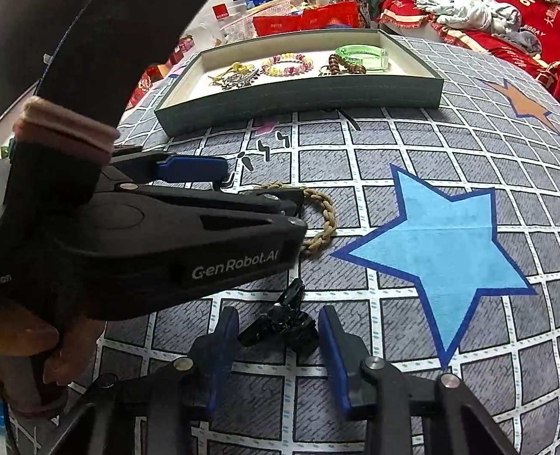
Camera distance of the point at [371, 263]? Reply in plain English.

Looks like 13.9 centimeters.

Camera distance of the point at [423, 254]? Reply in plain English.

Looks like 13.6 centimeters.

Camera distance of the point at [171, 162]? Reply in plain English.

Looks like 15.2 centimeters.

Camera distance of the point at [318, 249]? Reply in plain English.

Looks like 14.9 centimeters.

Camera distance of the point at [155, 105]? Reply in plain English.

Looks like 32.7 centimeters.

Camera distance of the point at [297, 150]? Reply in plain English.

Looks like 20.0 centimeters.

What depth would a depth sensor at the camera report for the point at [373, 303]? Reply in plain English.

Roughly 12.6 centimeters from the viewpoint.

The point at [155, 105] to the point at [318, 249], how far? Reply in plain English.

I'd say 33.5 centimeters.

